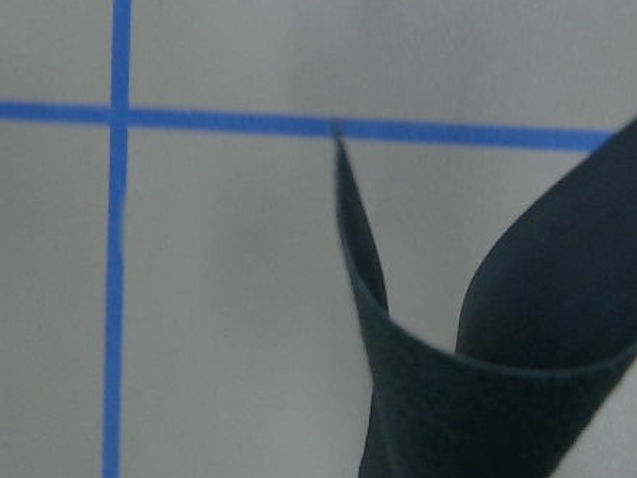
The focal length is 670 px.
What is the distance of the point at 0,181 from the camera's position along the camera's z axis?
1.263 ft

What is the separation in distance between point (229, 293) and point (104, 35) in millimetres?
153

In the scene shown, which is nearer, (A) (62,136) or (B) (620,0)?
(B) (620,0)

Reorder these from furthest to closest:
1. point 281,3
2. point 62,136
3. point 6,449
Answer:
point 6,449 → point 62,136 → point 281,3

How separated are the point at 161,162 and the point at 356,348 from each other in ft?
0.474

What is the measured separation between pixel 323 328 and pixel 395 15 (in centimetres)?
16.7

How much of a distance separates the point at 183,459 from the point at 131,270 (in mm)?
109

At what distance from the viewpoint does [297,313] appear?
0.360 m

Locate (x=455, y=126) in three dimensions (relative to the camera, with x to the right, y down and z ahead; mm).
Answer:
(70, -57, 335)

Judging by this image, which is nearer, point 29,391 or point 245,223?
point 245,223

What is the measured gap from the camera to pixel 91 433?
389 mm

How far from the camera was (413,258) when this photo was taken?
34.5 centimetres

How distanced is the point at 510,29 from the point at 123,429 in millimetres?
300

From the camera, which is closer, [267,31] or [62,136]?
[267,31]

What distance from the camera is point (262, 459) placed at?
0.372 metres

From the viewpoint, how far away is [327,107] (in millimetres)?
346

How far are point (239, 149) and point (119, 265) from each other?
0.093m

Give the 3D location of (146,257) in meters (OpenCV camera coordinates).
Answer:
(-0.093, 0.010, 0.373)

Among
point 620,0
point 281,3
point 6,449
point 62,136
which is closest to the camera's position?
point 620,0

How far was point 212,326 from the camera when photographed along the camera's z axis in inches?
14.57

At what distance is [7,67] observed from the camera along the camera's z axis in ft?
1.239

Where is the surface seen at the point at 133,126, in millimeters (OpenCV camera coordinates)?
(-99, -61, 367)

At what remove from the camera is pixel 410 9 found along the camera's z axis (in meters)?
0.333
